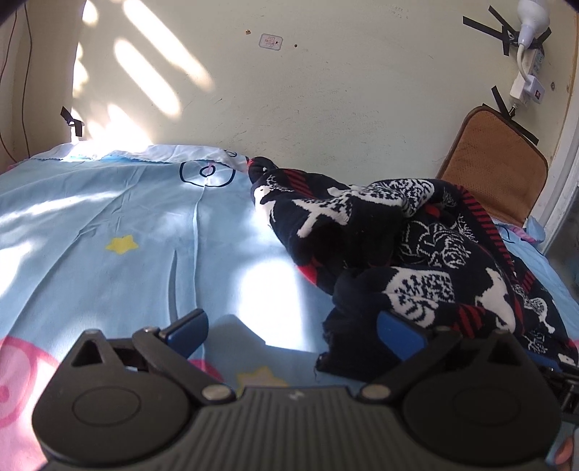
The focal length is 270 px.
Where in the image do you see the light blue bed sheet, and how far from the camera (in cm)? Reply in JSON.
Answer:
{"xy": [109, 217], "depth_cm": 21.8}

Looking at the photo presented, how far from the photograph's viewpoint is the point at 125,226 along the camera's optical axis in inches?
8.47

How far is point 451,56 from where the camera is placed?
13.69 inches

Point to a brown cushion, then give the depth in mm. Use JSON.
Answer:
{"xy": [495, 169], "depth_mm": 464}

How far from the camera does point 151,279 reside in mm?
177

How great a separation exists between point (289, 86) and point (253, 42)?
0.094 m

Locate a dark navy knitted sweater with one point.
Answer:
(416, 246)

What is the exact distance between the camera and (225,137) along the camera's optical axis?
0.413 m

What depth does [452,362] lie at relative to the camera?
3.07 inches

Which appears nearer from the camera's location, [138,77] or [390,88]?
[138,77]

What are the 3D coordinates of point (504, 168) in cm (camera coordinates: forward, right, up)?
(45.6, 46.8, 18.0)

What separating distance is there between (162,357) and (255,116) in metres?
0.410

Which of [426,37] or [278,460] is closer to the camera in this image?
[278,460]

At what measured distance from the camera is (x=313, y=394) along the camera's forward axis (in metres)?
0.059

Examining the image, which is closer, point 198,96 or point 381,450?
point 381,450

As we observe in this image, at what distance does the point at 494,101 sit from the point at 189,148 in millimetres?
624

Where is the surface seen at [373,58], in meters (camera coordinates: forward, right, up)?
(0.355, 0.129, 0.314)

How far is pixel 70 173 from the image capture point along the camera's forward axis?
0.235m

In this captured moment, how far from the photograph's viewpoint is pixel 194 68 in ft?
1.085

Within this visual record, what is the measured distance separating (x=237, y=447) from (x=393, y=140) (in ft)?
1.676
